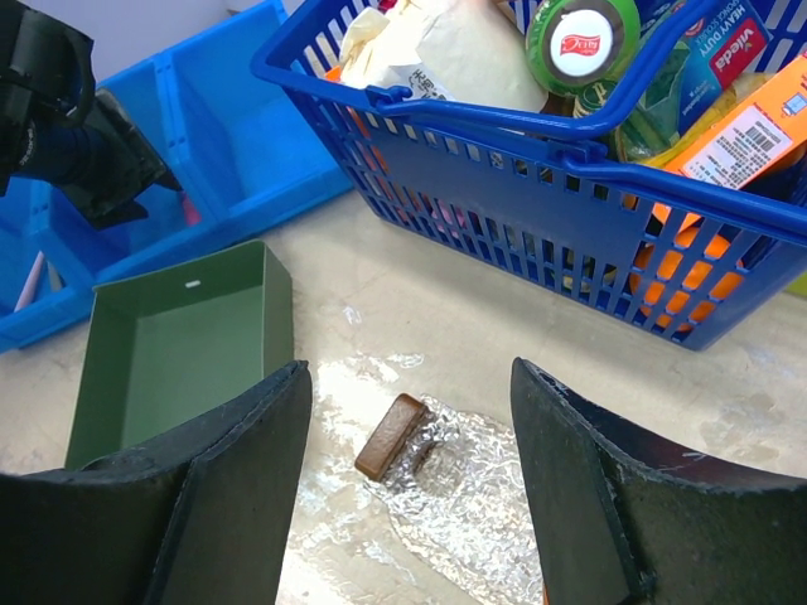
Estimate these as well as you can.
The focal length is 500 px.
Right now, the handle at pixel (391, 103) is 19.2cm from the gripper tips.
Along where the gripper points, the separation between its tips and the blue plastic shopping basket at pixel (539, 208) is 17.1cm.
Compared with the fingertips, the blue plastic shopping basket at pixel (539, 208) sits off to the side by 8.1cm to the right.
